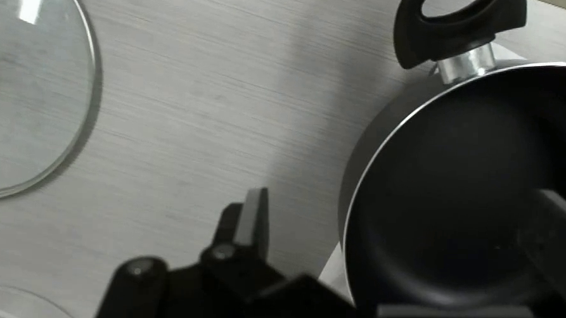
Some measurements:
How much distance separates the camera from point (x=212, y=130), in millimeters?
Roughly 421 mm
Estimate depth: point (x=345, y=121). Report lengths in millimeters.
Roughly 408 mm
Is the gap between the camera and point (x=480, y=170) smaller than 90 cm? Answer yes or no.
Yes
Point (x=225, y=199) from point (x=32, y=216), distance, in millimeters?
Roughly 187 mm
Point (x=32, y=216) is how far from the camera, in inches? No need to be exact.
Roughly 18 in
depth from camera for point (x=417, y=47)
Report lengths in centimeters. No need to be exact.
Roughly 28 cm
